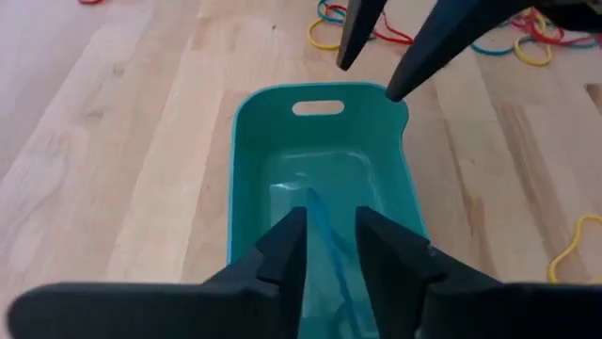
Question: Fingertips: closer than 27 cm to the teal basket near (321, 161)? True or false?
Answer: true

